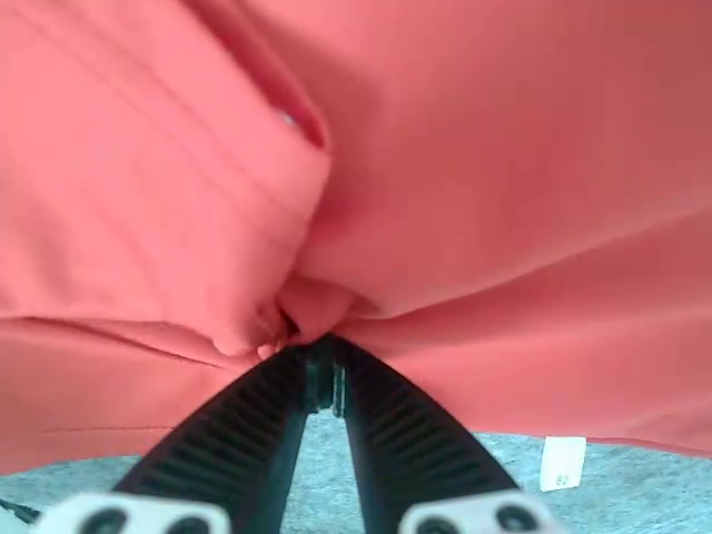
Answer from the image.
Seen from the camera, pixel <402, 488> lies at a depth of 8.3 centimeters.
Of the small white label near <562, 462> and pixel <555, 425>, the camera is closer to pixel <555, 425>.
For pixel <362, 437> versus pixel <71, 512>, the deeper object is pixel <362, 437>.
